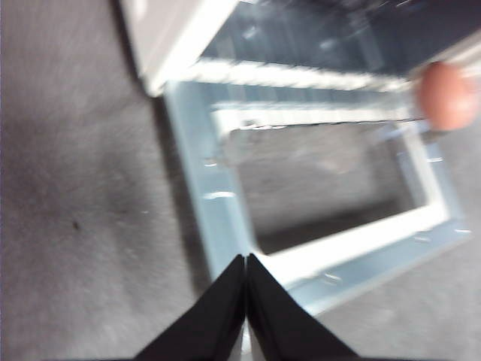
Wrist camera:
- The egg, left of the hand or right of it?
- right
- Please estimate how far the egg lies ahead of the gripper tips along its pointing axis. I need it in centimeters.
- 21.4 cm
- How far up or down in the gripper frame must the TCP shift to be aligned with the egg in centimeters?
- 3.6 cm up
